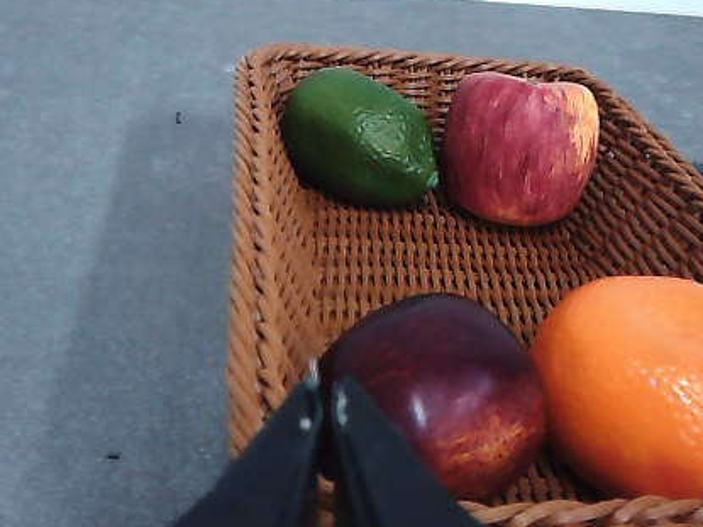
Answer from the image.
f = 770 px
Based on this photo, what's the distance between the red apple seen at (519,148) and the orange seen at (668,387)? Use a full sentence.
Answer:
distance from the red apple to the orange is roughly 14.6 centimeters
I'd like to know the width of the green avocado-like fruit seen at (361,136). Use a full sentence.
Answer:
The real width of the green avocado-like fruit seen at (361,136) is roughly 8.1 centimeters.
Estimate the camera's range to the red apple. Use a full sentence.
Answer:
Looking through the camera, the red apple is about 33.6 centimeters away.
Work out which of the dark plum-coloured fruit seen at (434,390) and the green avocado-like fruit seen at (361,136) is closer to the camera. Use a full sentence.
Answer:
Comparing the dark plum-coloured fruit seen at (434,390) and the green avocado-like fruit seen at (361,136), the smaller distance from the camera belongs to the dark plum-coloured fruit.
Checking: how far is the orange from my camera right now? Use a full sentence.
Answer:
The range from the camera to the orange is 21.2 centimeters.
